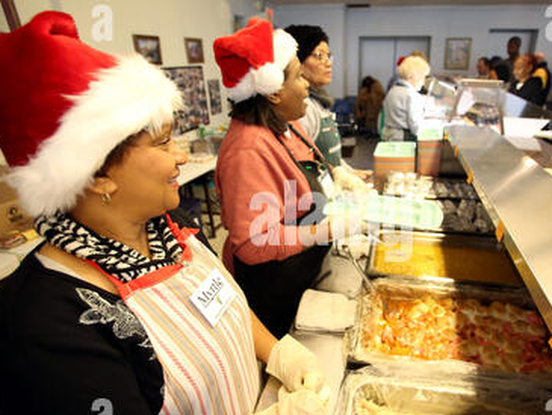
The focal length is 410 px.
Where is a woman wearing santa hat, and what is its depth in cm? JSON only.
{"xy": [271, 176], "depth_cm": 113.6}
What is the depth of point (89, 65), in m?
0.659
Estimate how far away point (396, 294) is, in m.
1.270
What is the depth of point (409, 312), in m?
1.214
